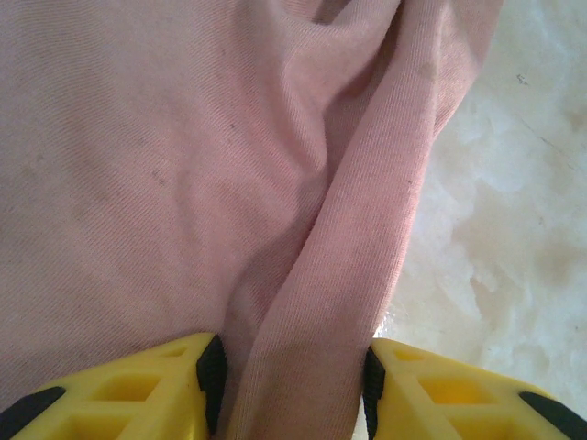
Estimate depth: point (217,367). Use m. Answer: 0.091 m
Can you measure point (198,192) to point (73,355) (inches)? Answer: 1.9 in
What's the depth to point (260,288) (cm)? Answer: 10.0 cm
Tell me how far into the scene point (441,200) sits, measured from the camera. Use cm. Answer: 12.7 cm
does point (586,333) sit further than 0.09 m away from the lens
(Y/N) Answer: Y
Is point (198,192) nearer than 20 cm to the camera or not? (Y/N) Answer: Y
